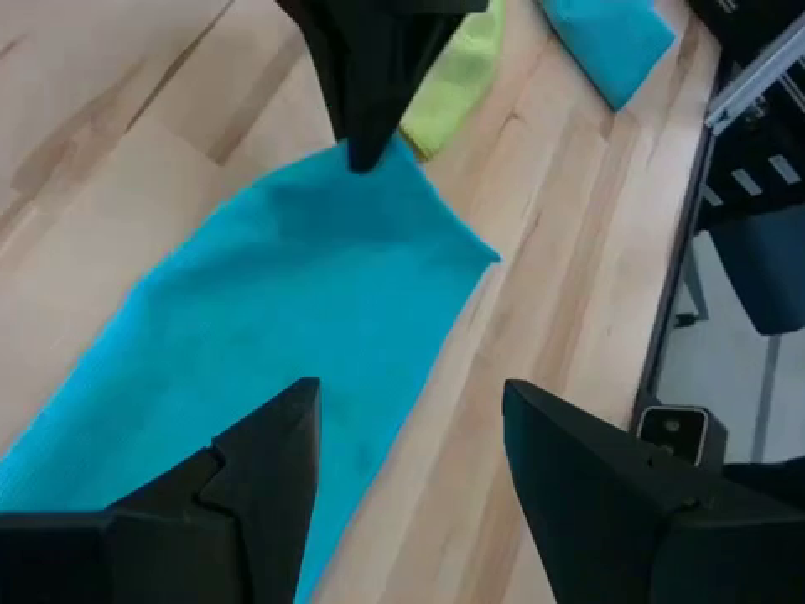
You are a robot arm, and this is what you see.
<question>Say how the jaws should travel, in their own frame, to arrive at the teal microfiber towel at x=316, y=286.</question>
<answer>left 3.5 cm, down 3.0 cm, forward 17.0 cm</answer>
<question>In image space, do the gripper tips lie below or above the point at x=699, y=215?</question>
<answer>below</answer>
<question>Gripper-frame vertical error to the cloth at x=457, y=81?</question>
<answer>up 7.3 cm</answer>
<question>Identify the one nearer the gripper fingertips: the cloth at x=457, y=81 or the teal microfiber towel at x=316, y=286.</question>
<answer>closer: the teal microfiber towel</answer>
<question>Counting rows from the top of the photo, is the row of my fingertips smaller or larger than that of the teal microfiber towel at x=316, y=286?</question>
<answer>larger</answer>
